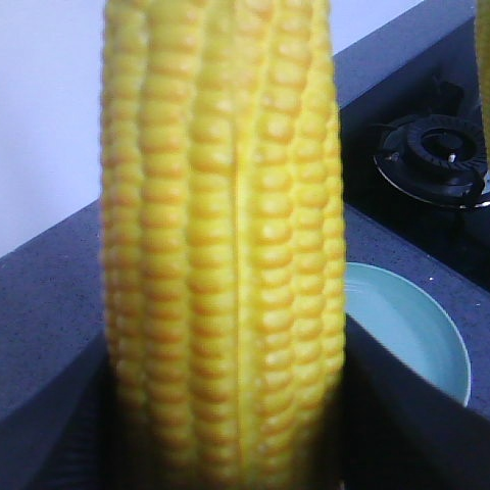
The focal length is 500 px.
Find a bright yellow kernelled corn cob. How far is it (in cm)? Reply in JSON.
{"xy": [227, 256], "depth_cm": 8.5}
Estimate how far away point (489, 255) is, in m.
0.52
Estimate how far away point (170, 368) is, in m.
0.09
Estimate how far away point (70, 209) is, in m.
0.55
